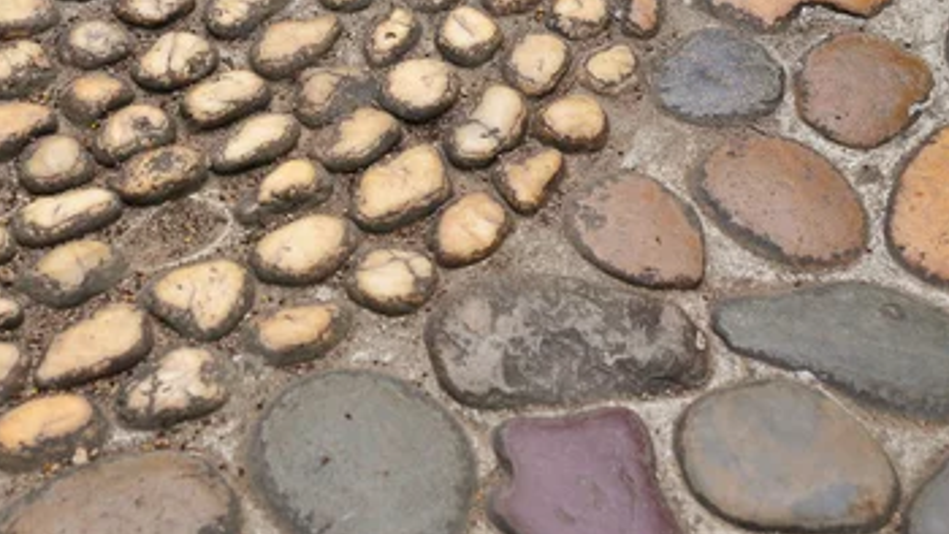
The physical length of the paving stone @ [559, 342] comes to roughly 128 millimeters.
The z-distance from the camera to the paving stone @ [559, 342] is 1067 millimeters.
